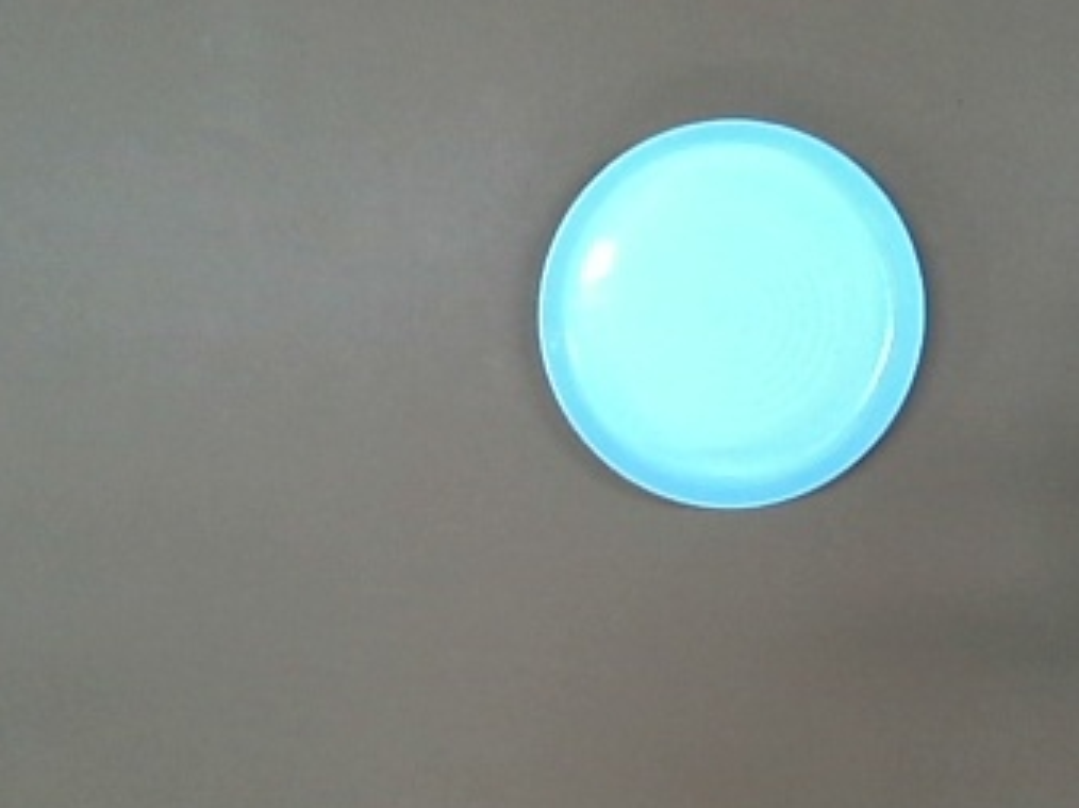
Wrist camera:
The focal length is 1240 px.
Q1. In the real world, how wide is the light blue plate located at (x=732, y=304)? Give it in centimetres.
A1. 18.6 cm wide.

